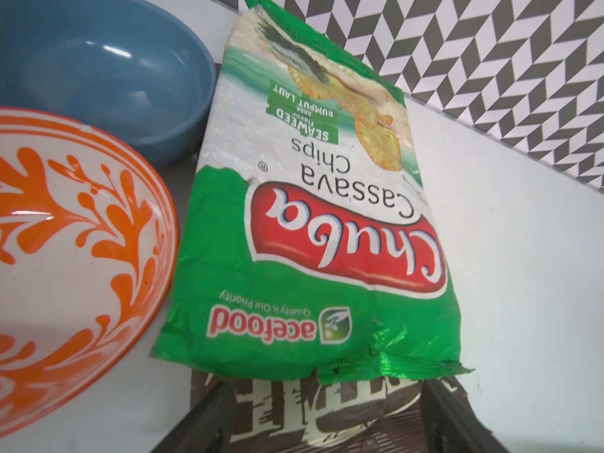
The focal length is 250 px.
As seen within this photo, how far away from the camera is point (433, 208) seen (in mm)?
268

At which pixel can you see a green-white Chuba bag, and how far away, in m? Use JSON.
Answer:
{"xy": [305, 243], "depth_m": 0.137}

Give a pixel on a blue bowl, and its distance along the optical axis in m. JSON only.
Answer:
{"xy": [81, 70], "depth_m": 0.204}

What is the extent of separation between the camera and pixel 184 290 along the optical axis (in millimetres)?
100

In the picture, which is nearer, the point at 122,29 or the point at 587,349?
the point at 122,29

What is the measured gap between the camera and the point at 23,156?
0.138m

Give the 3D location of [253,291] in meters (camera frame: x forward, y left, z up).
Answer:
(0.112, 0.021, -0.028)

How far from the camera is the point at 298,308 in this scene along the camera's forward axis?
11.7cm

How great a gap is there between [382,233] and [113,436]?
0.182 meters

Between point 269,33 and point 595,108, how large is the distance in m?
0.393

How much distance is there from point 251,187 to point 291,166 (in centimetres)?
3.2

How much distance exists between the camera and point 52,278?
140mm

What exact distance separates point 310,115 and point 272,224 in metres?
0.097

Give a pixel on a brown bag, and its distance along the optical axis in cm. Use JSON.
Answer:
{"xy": [324, 408], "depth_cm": 12.6}

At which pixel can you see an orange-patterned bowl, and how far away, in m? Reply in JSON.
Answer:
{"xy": [30, 255], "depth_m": 0.139}

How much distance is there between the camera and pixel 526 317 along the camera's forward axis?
0.234 metres

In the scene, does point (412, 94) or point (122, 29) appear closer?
point (122, 29)

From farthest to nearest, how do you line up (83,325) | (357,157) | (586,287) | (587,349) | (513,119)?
(513,119) > (586,287) > (587,349) > (357,157) > (83,325)

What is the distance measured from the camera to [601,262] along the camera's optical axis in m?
0.307

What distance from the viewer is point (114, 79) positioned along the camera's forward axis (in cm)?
21.0

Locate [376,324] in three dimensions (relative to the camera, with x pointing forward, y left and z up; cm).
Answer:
(12.8, -3.9, -4.8)
